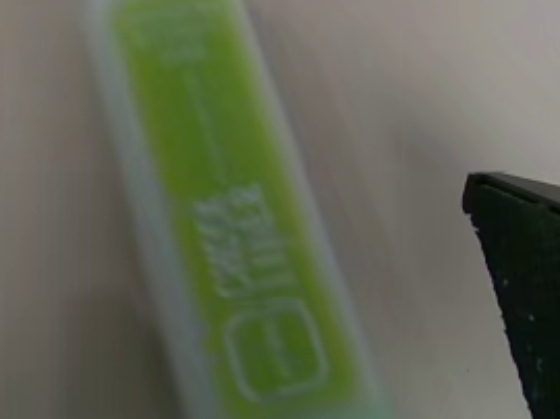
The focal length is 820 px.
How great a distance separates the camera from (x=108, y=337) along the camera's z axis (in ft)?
0.347

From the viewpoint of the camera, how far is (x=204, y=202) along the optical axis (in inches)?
4.03

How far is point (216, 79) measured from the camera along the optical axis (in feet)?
0.360

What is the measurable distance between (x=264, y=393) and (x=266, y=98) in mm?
40

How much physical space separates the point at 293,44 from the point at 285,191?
0.104 ft

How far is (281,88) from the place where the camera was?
0.124 meters

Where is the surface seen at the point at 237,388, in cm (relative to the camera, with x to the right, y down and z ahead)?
(-0.5, 2.0, 9.4)

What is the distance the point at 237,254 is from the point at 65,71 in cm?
4.2

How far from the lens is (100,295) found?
10.8 cm

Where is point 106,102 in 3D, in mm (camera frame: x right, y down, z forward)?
(-24, -15, 113)

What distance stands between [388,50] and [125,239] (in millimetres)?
50

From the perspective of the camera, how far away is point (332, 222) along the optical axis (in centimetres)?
11.8

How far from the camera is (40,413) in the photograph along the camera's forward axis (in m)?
0.098

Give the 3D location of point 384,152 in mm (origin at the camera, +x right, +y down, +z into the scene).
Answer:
(15, -8, 123)

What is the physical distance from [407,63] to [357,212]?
0.026 metres

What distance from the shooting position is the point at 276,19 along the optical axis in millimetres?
128

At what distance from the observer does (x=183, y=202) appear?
10.3cm

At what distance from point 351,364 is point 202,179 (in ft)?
0.093
